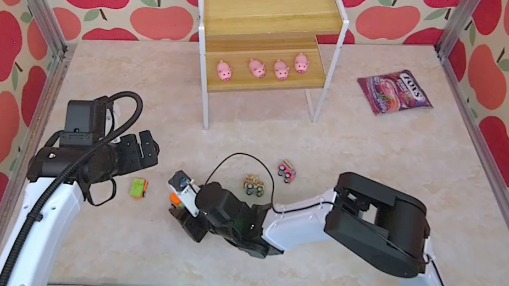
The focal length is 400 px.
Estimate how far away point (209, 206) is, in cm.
70.5
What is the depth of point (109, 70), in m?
1.180
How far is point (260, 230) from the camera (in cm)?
68.3
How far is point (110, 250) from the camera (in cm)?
85.3
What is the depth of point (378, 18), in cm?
119.6
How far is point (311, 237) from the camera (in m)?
0.605
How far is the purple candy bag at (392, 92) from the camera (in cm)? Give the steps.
Edges: (363, 95), (421, 88)
Real size ≈ 15.8 cm
Size in pixels = √((421 − 363)² + (95 − 88)²) = 58 px
Distance from the camera = focal length × real size / size in pixels = 400 × 15.8 / 58 = 109.0 cm
